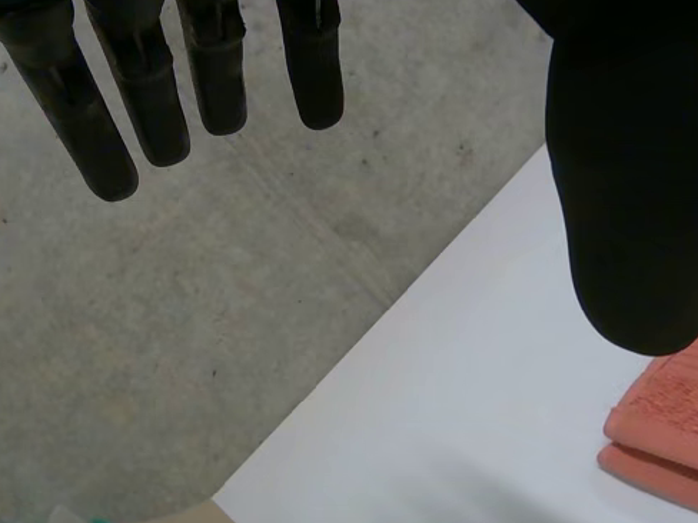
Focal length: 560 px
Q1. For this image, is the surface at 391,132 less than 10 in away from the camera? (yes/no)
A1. No.

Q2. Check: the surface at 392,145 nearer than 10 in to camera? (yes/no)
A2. No.

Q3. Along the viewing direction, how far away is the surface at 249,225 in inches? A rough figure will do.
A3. 26 in.

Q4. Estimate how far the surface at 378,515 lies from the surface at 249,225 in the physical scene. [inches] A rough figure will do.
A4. 15 in.

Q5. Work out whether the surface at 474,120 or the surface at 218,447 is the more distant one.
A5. The surface at 474,120.

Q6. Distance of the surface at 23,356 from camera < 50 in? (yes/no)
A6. Yes.

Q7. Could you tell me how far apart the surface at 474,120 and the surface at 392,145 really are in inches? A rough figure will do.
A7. 5 in.

